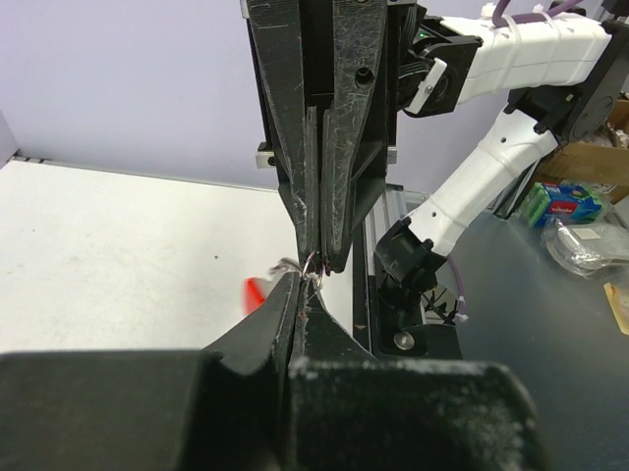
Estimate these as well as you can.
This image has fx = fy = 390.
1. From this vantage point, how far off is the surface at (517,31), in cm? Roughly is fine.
Estimated at 32 centimeters.
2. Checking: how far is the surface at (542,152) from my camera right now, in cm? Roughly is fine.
It's about 43 centimeters away.
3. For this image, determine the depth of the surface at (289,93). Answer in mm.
Around 159 millimeters.
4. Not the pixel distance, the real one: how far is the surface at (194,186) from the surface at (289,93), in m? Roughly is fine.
It comes to 0.65 meters.
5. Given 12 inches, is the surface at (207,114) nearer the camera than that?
no
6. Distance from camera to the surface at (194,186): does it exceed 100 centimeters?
no
